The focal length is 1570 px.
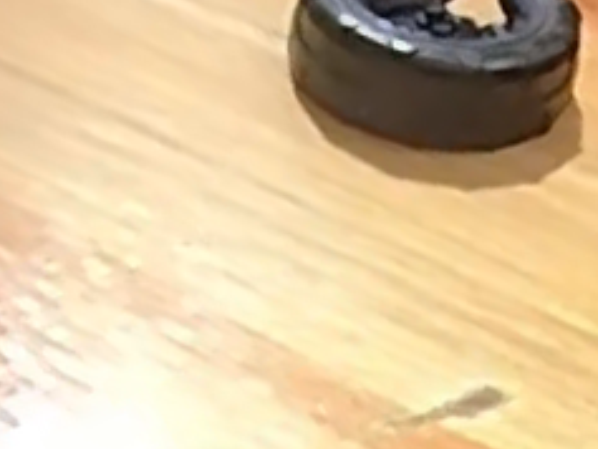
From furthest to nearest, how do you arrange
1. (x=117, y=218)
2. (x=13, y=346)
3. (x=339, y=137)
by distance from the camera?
(x=339, y=137)
(x=117, y=218)
(x=13, y=346)

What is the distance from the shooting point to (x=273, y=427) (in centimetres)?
19.8

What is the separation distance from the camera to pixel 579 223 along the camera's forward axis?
24.1 centimetres

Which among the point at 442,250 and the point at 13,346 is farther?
the point at 442,250

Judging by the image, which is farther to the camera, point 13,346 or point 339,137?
point 339,137

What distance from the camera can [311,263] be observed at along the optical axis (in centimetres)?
22.5

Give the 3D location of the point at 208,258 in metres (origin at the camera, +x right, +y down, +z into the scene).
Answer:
(-0.013, 0.005, 0.224)

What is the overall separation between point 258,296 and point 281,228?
0.02m

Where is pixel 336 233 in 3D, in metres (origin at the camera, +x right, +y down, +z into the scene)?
(0.006, 0.001, 0.232)

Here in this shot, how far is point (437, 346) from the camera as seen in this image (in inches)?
8.39

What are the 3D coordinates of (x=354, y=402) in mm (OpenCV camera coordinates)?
(7, 23, 202)

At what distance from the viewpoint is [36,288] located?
21.3 cm

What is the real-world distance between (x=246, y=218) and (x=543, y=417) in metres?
0.06

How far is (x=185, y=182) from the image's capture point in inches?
9.34

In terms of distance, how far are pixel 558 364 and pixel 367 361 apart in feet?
0.09

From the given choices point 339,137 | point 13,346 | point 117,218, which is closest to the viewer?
point 13,346

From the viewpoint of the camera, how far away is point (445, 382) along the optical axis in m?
0.21

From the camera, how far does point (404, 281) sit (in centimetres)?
22.4

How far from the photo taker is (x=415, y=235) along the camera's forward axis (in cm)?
23.3

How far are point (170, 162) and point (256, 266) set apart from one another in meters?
0.03

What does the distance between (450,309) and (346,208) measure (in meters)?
0.03

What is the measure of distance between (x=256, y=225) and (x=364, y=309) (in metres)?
0.02
